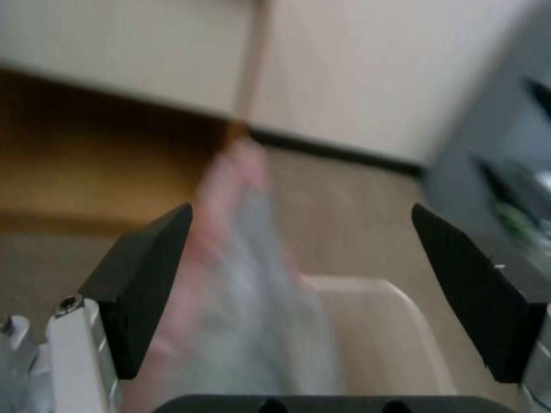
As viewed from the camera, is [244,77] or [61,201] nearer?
[244,77]

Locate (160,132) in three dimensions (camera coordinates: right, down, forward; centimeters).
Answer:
(-28.0, -13.4, 68.3)

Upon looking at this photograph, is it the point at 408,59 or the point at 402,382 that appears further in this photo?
the point at 408,59

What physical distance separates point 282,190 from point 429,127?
574 mm

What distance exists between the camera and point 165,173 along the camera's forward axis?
0.625m

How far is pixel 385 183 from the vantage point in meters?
1.042

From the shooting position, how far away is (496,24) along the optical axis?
0.810m

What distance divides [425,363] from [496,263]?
0.986ft

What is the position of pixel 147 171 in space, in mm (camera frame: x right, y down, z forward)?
(-277, -55, 609)

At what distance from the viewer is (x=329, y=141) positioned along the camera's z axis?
3.121 ft

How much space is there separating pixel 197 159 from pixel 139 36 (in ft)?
1.085

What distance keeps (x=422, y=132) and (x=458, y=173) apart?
160 millimetres

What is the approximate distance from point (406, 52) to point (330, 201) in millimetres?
392

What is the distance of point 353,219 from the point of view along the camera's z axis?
2.881 ft

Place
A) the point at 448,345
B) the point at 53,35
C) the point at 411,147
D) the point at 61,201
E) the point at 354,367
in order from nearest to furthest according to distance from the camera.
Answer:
1. the point at 53,35
2. the point at 354,367
3. the point at 61,201
4. the point at 448,345
5. the point at 411,147

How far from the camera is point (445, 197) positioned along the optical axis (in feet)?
3.308

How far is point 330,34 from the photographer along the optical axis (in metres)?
0.742

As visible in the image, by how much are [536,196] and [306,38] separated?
67.8 cm

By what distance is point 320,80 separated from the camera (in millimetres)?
812

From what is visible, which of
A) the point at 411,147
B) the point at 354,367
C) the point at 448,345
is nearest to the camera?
the point at 354,367

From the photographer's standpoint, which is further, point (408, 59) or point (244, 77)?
point (408, 59)

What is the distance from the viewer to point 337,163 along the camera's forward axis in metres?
0.999

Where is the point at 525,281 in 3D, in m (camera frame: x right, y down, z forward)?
(0.069, 0.016, 0.076)
